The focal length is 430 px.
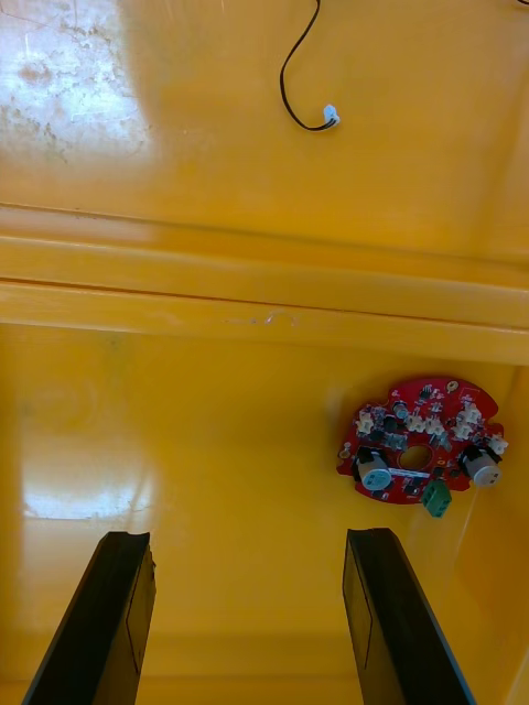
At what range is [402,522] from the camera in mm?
275

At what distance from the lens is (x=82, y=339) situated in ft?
0.721

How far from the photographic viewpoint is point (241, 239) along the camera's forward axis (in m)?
0.203

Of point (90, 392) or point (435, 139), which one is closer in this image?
point (435, 139)

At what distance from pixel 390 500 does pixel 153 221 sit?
0.211 meters

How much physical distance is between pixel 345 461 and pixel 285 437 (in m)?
0.037

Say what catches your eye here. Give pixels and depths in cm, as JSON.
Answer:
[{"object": "circuit board", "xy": [421, 446], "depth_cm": 25.2}]

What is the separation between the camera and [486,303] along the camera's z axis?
162mm

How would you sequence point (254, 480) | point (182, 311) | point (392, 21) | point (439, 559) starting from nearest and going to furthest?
point (182, 311)
point (392, 21)
point (254, 480)
point (439, 559)

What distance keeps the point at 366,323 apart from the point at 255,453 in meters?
0.120

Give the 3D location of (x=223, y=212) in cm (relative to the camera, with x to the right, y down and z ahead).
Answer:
(-1.5, -6.2, 20.6)

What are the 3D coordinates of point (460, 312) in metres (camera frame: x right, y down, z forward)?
(0.078, -0.011, 0.163)

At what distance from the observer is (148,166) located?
0.646ft

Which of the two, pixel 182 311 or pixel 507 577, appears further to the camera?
pixel 507 577

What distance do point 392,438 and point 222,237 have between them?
14.3 cm

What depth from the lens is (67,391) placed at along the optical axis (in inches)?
8.99

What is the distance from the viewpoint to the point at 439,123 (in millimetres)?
200

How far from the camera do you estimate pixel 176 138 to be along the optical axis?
19.4cm
